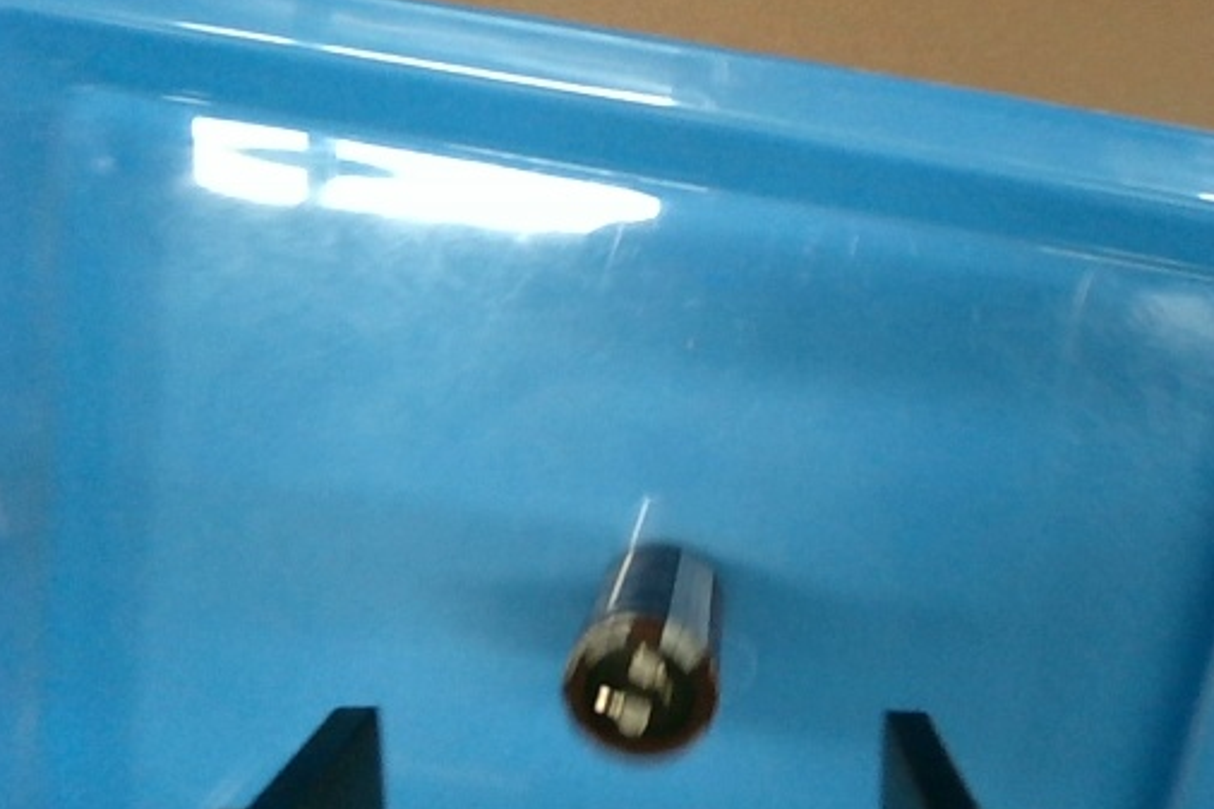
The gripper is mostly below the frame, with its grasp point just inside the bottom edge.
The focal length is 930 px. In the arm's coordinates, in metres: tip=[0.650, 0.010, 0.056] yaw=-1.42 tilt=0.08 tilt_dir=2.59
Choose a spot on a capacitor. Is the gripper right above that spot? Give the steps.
Capacitor: at (641, 678)
Going straight down, the gripper lands at: (635, 748)
Offset right in the picture ≈ 0.002 m
Offset up in the picture ≈ 0.014 m
Picture right, in the arm's axes = (cos(yaw), sin(yaw)) = (cos(-1.42), sin(-1.42)) = (0.150, -0.989)
Picture up, in the arm's axes = (-sin(yaw), cos(yaw)) = (0.989, 0.150)
Move = offset right · picture right + offset up · picture up = 0.002 · (0.150, -0.989) + 0.014 · (0.989, 0.150) = (0.014, 0.000) m
Target = tip + move = (0.650, 0.010) + (0.014, 0.000) = (0.664, 0.010) m
Length of the move = √(0.014² + 0.000²) = 0.014 m
Lined up (within 0.02 m)? 0.014 < 0.02, so yes
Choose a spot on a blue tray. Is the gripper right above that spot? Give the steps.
Blue tray: at (337, 310)
Going straight down, the gripper lands at: (635, 748)
Offset right in the picture ≈ -0.072 m
Offset up in the picture ≈ 0.080 m
Picture right, in the arm's axes = (cos(yaw), sin(yaw)) = (cos(-1.42), sin(-1.42)) = (0.150, -0.989)
Picture up, in the arm's axes = (-sin(yaw), cos(yaw)) = (0.989, 0.150)
Move = offset right · picture right + offset up · picture up = -0.072 · (0.150, -0.989) + 0.080 · (0.989, 0.150) = (0.068, 0.083) m
Target = tip + move = (0.650, 0.010) + (0.068, 0.083) = (0.718, 0.093) m
Length of the move = √(0.068² + 0.083²) = 0.107 m
Lined up (within 0.02 m)? 0.107 ≥ 0.02, so no
